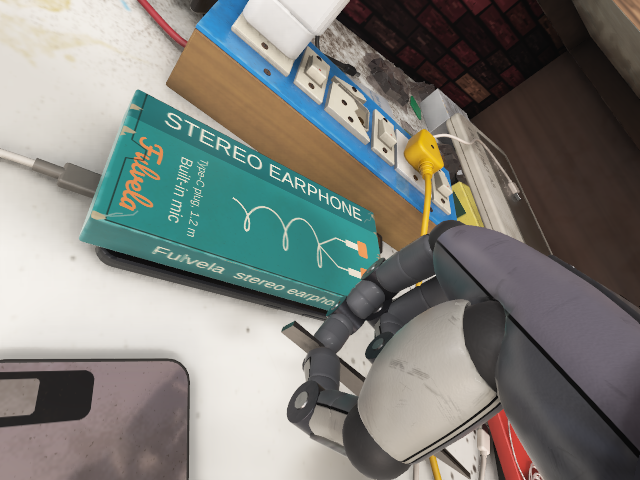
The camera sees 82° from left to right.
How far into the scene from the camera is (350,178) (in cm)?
27.9

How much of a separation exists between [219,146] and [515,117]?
63.8 cm

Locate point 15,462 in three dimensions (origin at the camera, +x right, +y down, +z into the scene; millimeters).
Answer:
(-94, 69, 113)

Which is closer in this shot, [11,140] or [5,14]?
[11,140]

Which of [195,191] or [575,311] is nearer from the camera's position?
[575,311]

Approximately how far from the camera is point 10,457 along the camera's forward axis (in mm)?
113

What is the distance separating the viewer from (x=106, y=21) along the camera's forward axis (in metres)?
0.231

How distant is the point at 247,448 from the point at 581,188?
61.1cm

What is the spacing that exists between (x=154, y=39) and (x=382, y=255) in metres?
0.236

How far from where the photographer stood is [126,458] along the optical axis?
131mm

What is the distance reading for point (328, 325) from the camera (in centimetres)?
14.1

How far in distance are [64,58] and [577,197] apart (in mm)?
648

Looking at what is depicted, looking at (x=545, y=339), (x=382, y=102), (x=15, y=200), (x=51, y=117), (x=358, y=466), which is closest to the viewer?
(x=545, y=339)

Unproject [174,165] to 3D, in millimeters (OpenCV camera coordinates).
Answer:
(-70, -36, 177)

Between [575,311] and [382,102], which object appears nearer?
[575,311]

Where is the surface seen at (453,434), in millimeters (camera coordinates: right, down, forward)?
(28, 41, 77)

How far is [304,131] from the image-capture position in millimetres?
252

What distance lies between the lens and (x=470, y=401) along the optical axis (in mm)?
73

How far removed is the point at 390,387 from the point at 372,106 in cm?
28.4

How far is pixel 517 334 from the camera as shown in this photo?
0.067 meters

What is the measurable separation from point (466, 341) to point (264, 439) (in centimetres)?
14.0

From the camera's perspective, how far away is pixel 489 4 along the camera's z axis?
53.6cm

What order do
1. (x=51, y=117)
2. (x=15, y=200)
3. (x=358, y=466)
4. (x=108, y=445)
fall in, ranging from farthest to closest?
(x=51, y=117) > (x=15, y=200) > (x=108, y=445) > (x=358, y=466)
